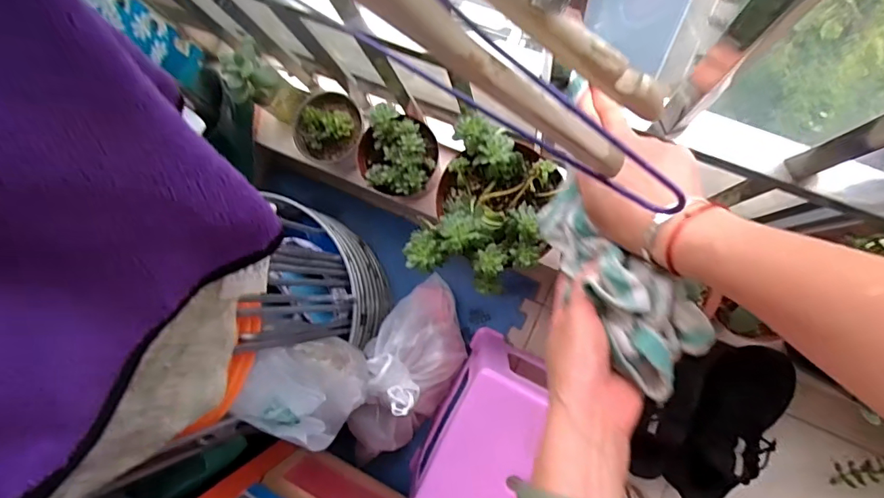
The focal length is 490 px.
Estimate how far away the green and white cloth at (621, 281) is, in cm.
37.1
